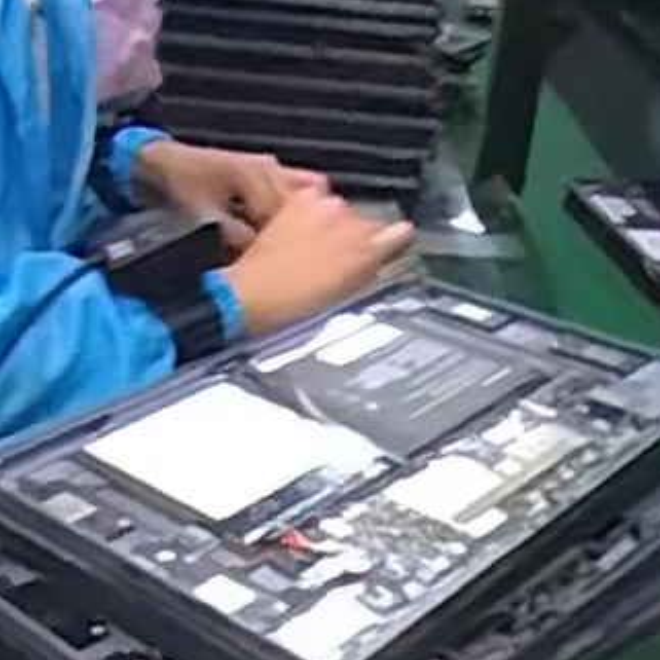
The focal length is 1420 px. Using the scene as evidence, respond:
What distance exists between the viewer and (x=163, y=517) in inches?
18.91

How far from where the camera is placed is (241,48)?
4.105 feet

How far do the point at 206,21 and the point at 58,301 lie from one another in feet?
1.872

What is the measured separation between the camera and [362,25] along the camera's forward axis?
1.254 m

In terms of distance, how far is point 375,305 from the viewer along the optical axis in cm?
64.1

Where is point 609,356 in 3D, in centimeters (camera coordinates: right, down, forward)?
(11.8, 1.1, 60.7)

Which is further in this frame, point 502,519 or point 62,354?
point 62,354

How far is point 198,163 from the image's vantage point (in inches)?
40.30

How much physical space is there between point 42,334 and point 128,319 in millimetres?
54

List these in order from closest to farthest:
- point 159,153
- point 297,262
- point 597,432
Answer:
point 597,432 < point 297,262 < point 159,153

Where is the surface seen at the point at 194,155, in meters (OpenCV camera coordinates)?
(-0.099, -0.127, 1.023)

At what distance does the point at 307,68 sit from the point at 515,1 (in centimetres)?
19.4

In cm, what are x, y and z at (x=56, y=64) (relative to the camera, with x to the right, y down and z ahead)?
(-19.7, -19.0, 100.2)

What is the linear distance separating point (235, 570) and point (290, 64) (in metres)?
0.864

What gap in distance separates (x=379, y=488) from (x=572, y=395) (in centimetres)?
11.4

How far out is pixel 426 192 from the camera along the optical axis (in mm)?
1340

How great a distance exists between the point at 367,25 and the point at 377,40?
18mm

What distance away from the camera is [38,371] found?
0.734 metres

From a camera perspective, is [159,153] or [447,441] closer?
[447,441]

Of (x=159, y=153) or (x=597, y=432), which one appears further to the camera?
(x=159, y=153)

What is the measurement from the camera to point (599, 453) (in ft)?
1.730

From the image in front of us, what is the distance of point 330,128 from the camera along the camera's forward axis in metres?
1.274

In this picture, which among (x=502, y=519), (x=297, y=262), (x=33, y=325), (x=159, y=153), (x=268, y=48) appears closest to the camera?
(x=502, y=519)
